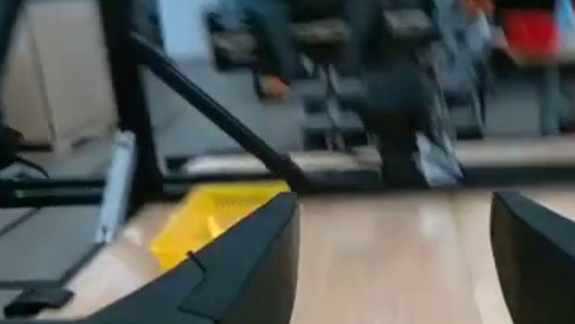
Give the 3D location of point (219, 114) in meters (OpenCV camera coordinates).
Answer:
(-0.088, -0.065, 0.698)

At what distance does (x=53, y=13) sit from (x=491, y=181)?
383.4cm

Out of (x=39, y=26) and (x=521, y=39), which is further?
(x=39, y=26)

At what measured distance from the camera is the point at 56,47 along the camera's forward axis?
150.72 inches

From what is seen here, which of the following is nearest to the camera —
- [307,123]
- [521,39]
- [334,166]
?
[334,166]

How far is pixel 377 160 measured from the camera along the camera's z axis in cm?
77.7

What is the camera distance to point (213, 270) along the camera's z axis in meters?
0.072

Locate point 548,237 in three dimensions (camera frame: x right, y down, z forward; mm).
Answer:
(41, 12, 78)

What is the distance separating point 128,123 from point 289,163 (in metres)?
0.225

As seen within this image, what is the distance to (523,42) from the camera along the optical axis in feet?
6.874

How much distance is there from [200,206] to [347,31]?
0.314 metres

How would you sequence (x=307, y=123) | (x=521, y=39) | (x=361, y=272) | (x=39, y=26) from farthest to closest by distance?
1. (x=39, y=26)
2. (x=307, y=123)
3. (x=521, y=39)
4. (x=361, y=272)

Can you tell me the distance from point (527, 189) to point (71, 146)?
152.12 inches

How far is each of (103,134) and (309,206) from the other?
12.529ft

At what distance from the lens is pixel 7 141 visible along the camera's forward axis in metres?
0.792

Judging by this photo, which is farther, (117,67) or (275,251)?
(117,67)

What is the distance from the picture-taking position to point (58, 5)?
3.808m

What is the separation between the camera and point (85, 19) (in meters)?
3.987

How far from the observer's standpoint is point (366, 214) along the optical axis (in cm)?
65.2

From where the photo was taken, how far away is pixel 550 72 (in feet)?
7.724

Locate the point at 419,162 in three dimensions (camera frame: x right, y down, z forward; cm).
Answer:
(18.1, 0.0, 69.3)
